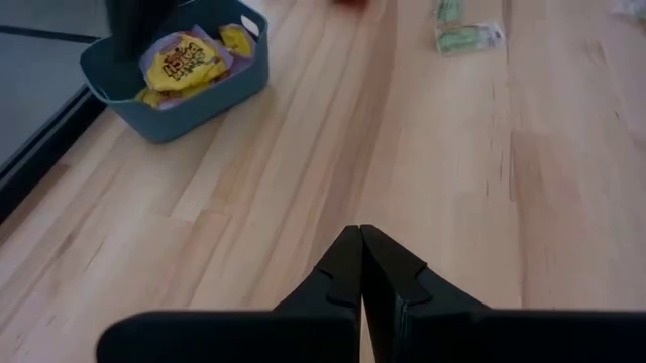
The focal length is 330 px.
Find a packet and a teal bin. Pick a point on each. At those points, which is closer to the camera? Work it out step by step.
Packet: pixel (478, 36), depth: about 35.0 cm
Teal bin: pixel (113, 76), depth: about 29.8 cm
Comparison: 29.8 < 35.0
Closer to the camera: teal bin
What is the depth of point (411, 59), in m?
0.34
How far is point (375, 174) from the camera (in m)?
0.26
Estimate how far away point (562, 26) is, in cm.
35.9
